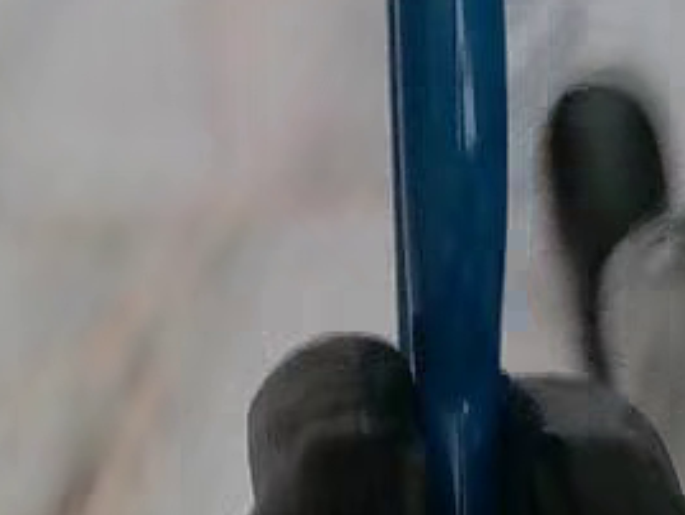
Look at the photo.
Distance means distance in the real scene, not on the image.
The straight-line distance between the spot at pixel x=113, y=228 and the spot at pixel x=82, y=465 is 15.3cm.
From the camera's viewpoint, the farther of the spot at pixel x=658, y=485 and the spot at pixel x=16, y=398 is the spot at pixel x=16, y=398.
Seen from the camera, of the spot at pixel x=202, y=182 and the spot at pixel x=490, y=322 the further one is the spot at pixel x=202, y=182.
The spot at pixel x=561, y=439 is at a depth of 7.6cm.
The spot at pixel x=113, y=228 has a depth from the camera of 63.2cm.
The distance between the lens and the spot at pixel x=82, y=465 is 65.4cm.
